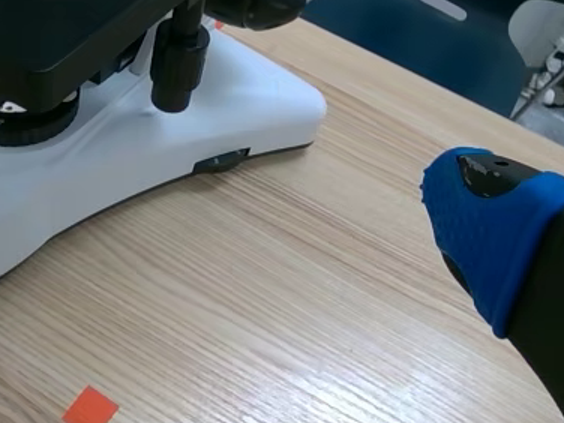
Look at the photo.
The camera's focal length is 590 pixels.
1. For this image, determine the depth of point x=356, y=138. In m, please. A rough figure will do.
0.46 m
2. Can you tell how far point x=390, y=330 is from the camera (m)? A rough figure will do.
0.36 m
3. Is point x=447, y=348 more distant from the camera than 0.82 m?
No
